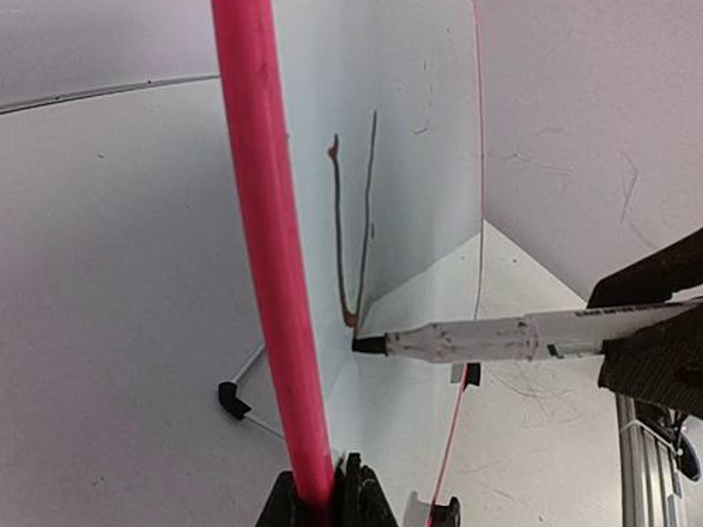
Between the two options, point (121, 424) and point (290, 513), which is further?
point (121, 424)

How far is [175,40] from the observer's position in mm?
557

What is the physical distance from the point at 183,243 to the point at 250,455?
18.1 cm

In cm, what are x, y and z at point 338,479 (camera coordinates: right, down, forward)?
(-0.2, 4.2, 8.7)

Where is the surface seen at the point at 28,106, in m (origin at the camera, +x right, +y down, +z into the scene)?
(-0.351, -0.169, 0.421)

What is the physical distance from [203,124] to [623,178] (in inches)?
24.48

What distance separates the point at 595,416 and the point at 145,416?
47.3cm

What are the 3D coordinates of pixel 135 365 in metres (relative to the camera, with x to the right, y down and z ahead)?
(-0.128, 0.062, 0.264)

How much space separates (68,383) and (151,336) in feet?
0.220

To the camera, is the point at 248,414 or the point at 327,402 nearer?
the point at 327,402

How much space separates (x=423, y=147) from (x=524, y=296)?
51.4 centimetres

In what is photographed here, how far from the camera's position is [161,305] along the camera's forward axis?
30.8 cm

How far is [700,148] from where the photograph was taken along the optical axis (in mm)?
596

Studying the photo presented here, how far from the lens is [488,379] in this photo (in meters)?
0.440

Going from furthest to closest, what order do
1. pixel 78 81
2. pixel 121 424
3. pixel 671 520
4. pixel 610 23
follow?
pixel 610 23 → pixel 78 81 → pixel 671 520 → pixel 121 424

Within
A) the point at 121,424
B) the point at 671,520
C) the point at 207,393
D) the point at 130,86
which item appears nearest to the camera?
the point at 121,424

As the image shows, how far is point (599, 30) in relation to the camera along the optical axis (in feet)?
1.976

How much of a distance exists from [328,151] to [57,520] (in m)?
0.216

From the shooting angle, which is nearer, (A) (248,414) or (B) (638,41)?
(A) (248,414)

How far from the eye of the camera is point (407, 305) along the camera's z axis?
0.488 ft

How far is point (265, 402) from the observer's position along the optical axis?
0.297 meters

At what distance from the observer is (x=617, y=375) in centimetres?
9.3

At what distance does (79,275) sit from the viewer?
0.286 m
